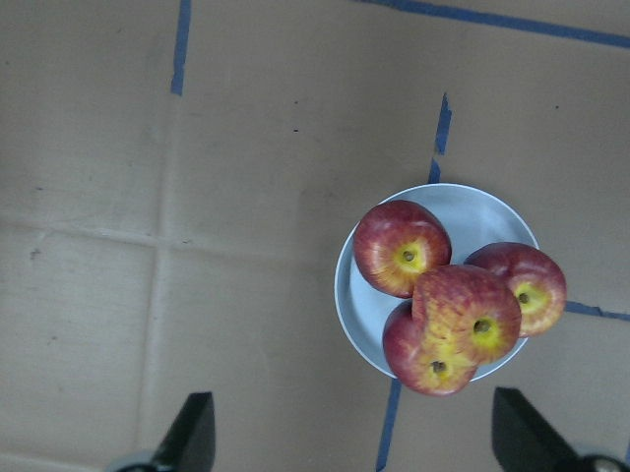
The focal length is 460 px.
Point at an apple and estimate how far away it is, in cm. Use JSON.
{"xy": [401, 241], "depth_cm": 34.0}
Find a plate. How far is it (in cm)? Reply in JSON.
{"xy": [477, 220], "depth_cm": 40.3}
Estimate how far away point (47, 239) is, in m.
0.42
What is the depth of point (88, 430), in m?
0.44
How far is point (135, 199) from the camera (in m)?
0.41
